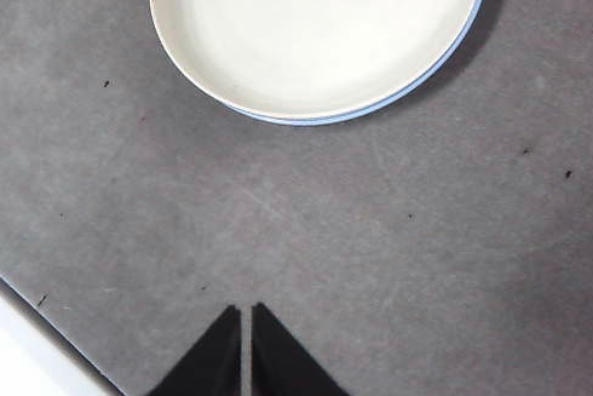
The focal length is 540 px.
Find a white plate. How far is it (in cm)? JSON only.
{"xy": [304, 12], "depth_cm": 35.9}
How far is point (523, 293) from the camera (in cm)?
28.9
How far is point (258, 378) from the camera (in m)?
0.105
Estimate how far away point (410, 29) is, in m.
0.335
